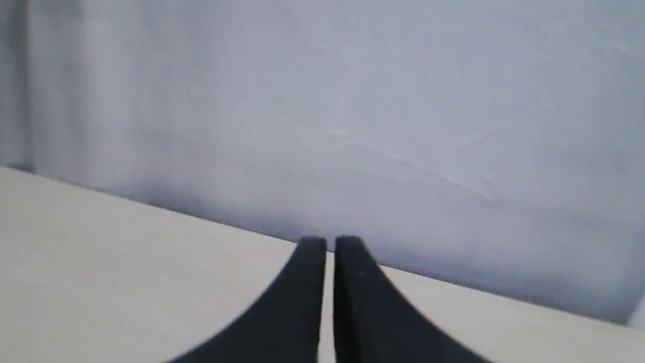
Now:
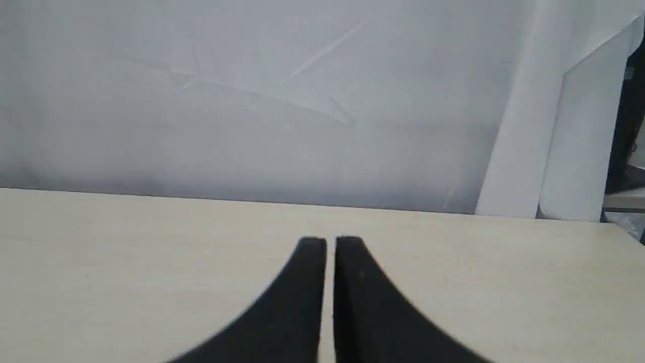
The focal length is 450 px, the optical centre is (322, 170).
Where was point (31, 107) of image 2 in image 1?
[198, 143]
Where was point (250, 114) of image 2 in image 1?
[390, 180]
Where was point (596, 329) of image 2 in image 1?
out of view
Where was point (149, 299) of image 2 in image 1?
out of view
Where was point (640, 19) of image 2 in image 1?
out of view
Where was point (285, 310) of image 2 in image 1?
on the gripper
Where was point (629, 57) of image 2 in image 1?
out of view
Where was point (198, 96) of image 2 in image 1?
[343, 156]
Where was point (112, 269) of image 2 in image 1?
hidden
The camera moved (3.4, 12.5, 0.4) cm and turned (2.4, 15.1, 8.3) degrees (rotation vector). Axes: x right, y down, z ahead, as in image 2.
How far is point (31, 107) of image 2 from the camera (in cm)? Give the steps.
Same point in image 1: (198, 143)
Lens distortion: small
With the camera's turn undone = (198, 143) rotated by (-2.4, -15.1, -8.3) degrees = (56, 189)
Parallax in y = 189 - 107 = 82 px
Pixels from centre = 189 - 170 = 19 px
Depth = (focal length × move down - pixels from centre × move ahead) / parallax = (450 × 12.5 - 19 × 0.4) / 82 = (5625 - 7.6) / 82 = 5617.4 / 82 = 68.5 cm
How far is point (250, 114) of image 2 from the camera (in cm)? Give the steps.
Same point in image 1: (390, 180)
Lens distortion: small
With the camera's turn undone = (390, 180) rotated by (-2.4, -15.1, -8.3) degrees = (273, 198)
Parallax in y = 198 - 114 = 84 px
Pixels from centre = 198 - 170 = 28 px
Depth = (focal length × move down - pixels from centre × move ahead) / parallax = (450 × 12.5 - 28 × 0.4) / 84 = (5625 - 11.2) / 84 = 5613.8 / 84 = 66.8 cm
